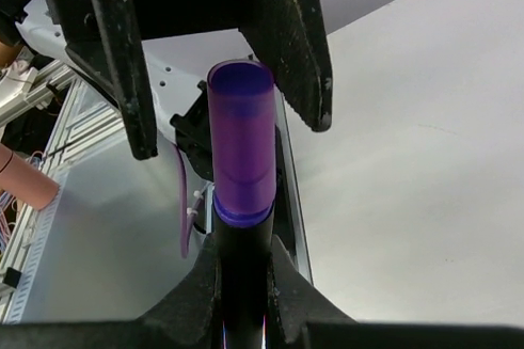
how long is the purple pen cap seen at (x=241, y=106)
Use centimeters. Format: JSON
Answer:
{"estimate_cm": 4.0}
Jaw opening for the purple pen cap seen at (x=241, y=106)? Use centimeters. Format: JSON
Answer:
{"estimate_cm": 1.4}
Compute the depth of the purple pen cap seen at (x=241, y=106) in camera coordinates. Use centimeters. Format: JSON
Answer:
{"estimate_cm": 8.7}
